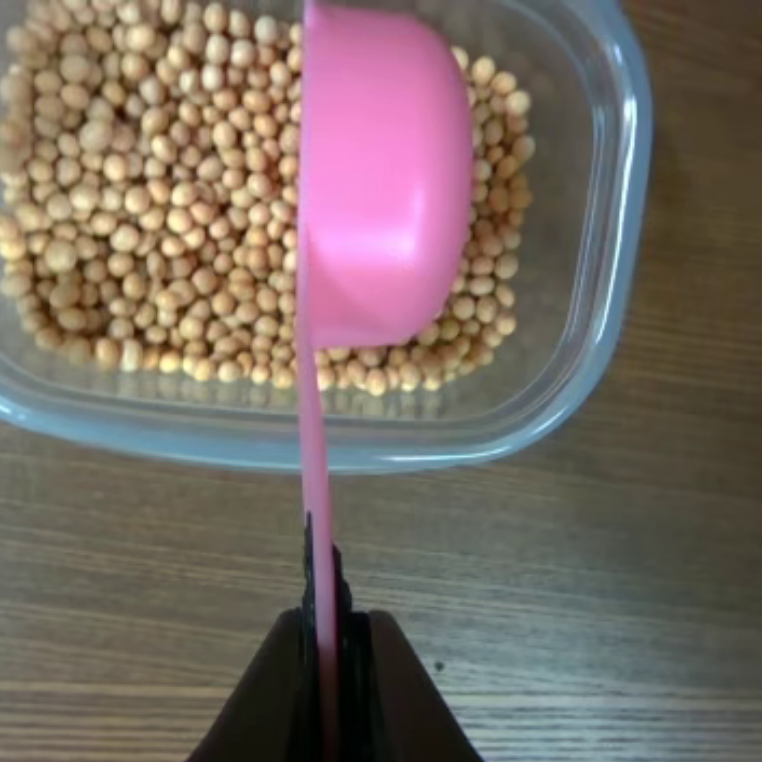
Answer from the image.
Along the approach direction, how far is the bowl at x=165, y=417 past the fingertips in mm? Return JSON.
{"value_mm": 64}
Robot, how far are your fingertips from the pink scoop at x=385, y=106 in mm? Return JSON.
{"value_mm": 83}
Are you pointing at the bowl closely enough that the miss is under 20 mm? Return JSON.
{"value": false}
